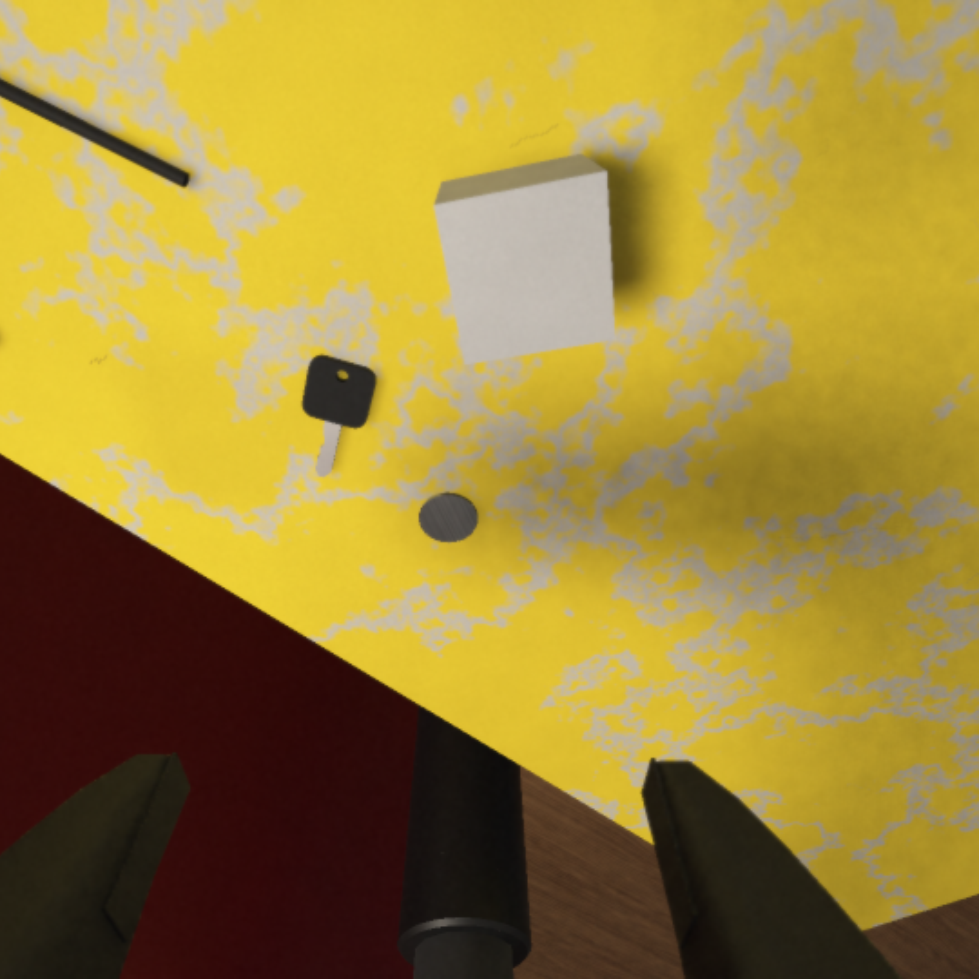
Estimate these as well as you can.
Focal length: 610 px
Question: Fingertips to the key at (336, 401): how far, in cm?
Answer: About 12.2 cm.

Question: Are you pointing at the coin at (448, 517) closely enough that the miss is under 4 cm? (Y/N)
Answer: Y.

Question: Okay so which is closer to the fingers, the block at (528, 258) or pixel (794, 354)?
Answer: The block at (528, 258).

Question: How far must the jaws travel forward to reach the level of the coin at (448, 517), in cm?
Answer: About 11.5 cm.

